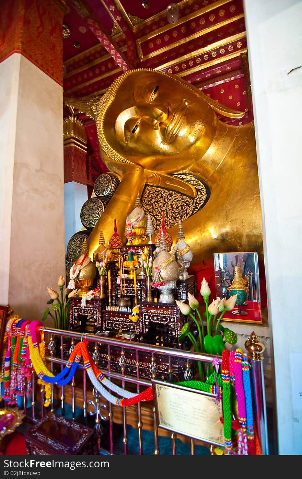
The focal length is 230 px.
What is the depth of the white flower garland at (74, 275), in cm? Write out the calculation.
Edge pixels: (75, 264), (68, 289)
Physical size ≈ 19.9 cm
Apparent size = sqrt((75 - 68)^2 + (289 - 264)^2) = 26 px
Depth = focal length * physical size / apparent size = 230 * 19.9 / 26 = 176.0 cm
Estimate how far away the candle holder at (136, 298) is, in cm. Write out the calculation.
Edge pixels: (136, 290), (136, 306)
Physical size ≈ 11.2 cm
Apparent size = 306 - 290 = 16 px
Depth = focal length * physical size / apparent size = 230 * 11.2 / 16 = 161.0 cm
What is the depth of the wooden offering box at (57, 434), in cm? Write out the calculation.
Edge pixels: (25, 436), (96, 436)
Physical size ≈ 32.5 cm
Apparent size = 96 - 25 = 71 px
Depth = focal length * physical size / apparent size = 230 * 32.5 / 71 = 105.3 cm
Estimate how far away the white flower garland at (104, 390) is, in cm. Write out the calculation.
Edge pixels: (86, 368), (135, 396)
Physical size ≈ 27.7 cm
Apparent size = sqrt((135 - 86)^2 + (396 - 368)^2) = 56 px
Depth = focal length * physical size / apparent size = 230 * 27.7 / 56 = 113.8 cm
